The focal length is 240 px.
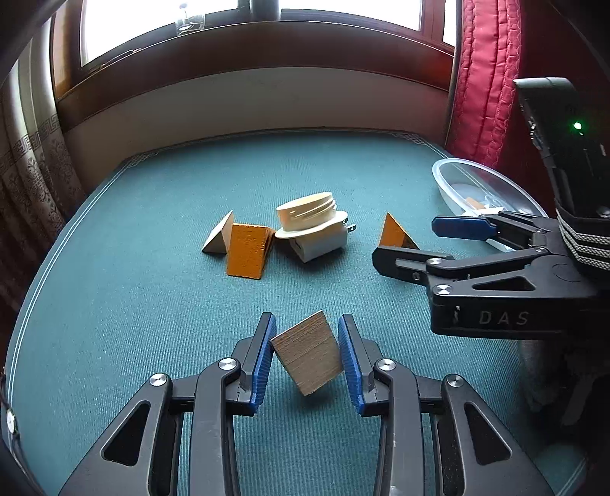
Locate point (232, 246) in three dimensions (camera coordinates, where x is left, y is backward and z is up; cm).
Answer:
(5.9, -18.6, 1.0)

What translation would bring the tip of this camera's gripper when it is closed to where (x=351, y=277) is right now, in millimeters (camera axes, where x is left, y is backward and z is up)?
(-37, -57, 19)

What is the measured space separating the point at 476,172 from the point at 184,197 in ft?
1.563

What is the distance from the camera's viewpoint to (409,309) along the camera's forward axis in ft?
0.543

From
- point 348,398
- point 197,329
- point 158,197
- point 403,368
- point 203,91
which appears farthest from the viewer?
point 203,91

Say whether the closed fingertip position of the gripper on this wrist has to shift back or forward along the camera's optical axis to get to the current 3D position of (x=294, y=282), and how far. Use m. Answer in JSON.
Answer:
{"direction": "forward", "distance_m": 0.053}

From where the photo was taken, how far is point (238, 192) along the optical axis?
0.913 feet

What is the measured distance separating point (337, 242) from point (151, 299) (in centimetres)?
16.8

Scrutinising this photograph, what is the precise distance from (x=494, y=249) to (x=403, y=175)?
0.581 feet

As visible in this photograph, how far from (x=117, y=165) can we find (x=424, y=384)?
0.731m

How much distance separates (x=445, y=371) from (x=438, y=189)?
0.890 ft

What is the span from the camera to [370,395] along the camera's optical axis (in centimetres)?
6.6

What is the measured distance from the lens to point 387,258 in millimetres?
134

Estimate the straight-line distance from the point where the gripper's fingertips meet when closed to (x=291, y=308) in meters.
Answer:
0.038

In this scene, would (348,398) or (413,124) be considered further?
(413,124)

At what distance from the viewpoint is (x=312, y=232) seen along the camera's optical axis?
0.178 m

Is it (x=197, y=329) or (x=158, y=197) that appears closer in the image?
(x=197, y=329)

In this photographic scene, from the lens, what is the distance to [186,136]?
1.484 ft

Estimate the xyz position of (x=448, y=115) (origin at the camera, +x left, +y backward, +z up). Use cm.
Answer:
(-33.1, -39.1, 32.8)

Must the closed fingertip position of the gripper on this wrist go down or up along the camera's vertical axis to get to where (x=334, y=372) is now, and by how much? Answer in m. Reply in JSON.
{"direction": "down", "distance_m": 0.024}

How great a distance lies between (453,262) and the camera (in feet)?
0.306

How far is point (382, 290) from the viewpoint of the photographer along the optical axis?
7.01 inches

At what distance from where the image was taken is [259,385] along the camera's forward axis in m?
0.076

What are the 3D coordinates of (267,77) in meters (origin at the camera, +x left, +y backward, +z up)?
(0.082, -0.387, 0.386)

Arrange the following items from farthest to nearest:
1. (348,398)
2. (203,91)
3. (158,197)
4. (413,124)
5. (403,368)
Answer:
(413,124), (203,91), (158,197), (348,398), (403,368)

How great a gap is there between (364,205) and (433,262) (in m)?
0.171
